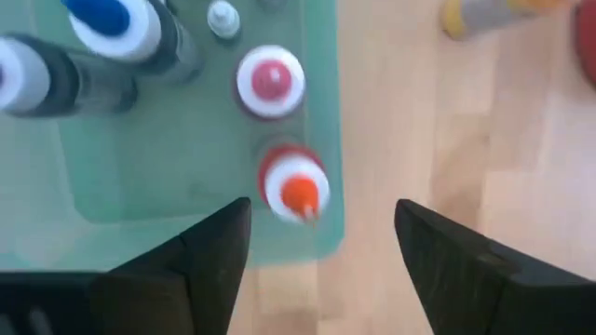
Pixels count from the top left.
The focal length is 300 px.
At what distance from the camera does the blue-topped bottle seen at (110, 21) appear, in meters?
0.104 m.
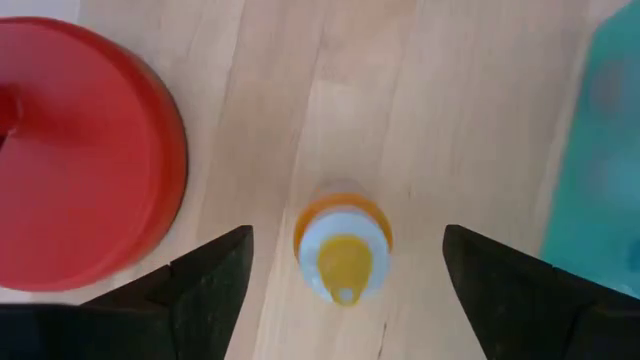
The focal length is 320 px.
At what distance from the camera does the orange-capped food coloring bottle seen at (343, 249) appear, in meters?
0.078 m.
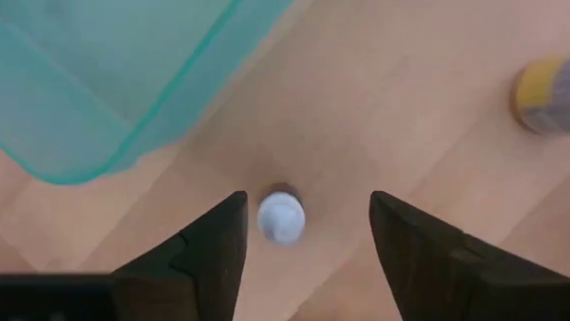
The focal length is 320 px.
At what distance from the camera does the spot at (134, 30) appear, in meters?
0.149 m.
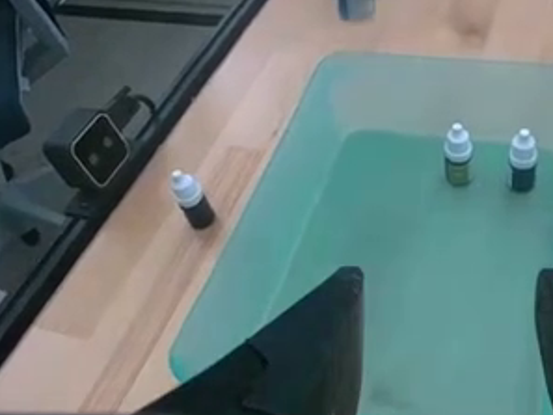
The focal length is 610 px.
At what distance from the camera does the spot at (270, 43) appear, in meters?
0.577 m.
